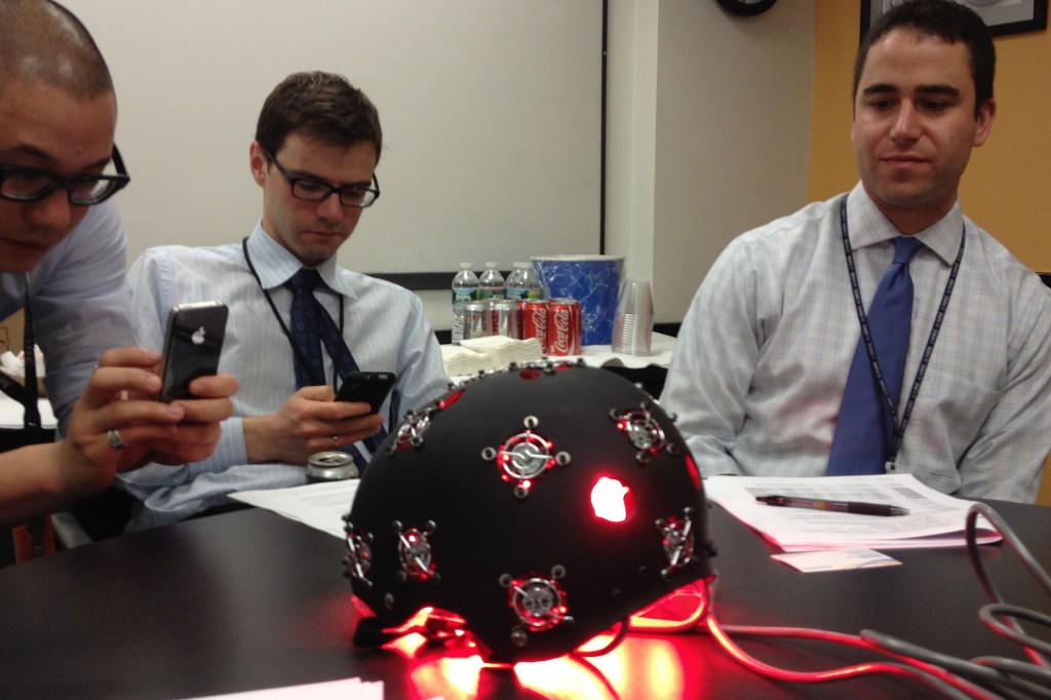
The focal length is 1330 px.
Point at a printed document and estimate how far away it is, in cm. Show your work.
Position in the image: (847, 527)
Endpoints: (708, 499), (999, 533)
Span in pixels = √((999 - 708)² + (533 - 499)²) = 293 px
Actual span ≈ 27.1 cm
Depth = focal length × actual span / span in pixels = 1330 × 27.1 / 293 = 123.0 cm
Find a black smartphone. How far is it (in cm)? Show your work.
Position in the image: (191, 346)
Endpoints: (170, 400), (209, 302)
Span in pixels = √((209 - 170)² + (400 - 302)²) = 105 px
Actual span ≈ 9.3 cm
Depth = focal length × actual span / span in pixels = 1330 × 9.3 / 105 = 117.8 cm
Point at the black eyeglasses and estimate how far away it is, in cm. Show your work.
Position in the image: (326, 189)
Endpoints: (267, 159), (376, 200)
Span in pixels = √((376 - 267)² + (200 - 159)²) = 116 px
Actual span ≈ 15.2 cm
Depth = focal length × actual span / span in pixels = 1330 × 15.2 / 116 = 174.3 cm
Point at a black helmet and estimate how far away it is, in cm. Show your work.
Position in the image: (528, 511)
Endpoints: (348, 552), (698, 473)
Span in pixels = √((698 - 348)² + (552 - 473)²) = 359 px
Actual span ≈ 25.5 cm
Depth = focal length × actual span / span in pixels = 1330 × 25.5 / 359 = 94.5 cm
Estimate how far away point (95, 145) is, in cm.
121.9
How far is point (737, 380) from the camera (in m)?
1.710
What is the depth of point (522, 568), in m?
0.924
